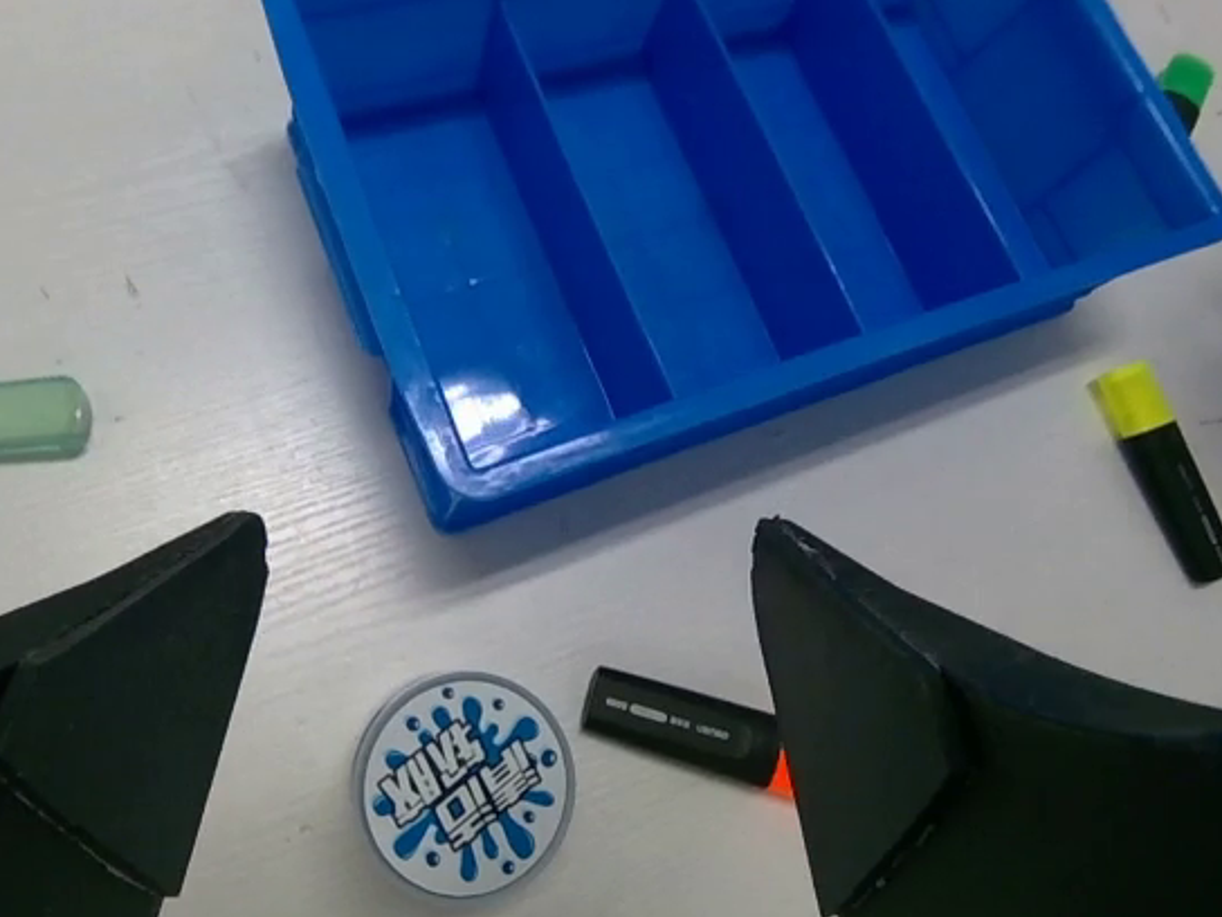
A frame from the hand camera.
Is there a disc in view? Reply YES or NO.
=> YES
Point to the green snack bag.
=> Not in this picture
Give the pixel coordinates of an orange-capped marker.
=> x=684, y=724
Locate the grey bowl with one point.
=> Not in view
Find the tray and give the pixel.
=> x=396, y=315
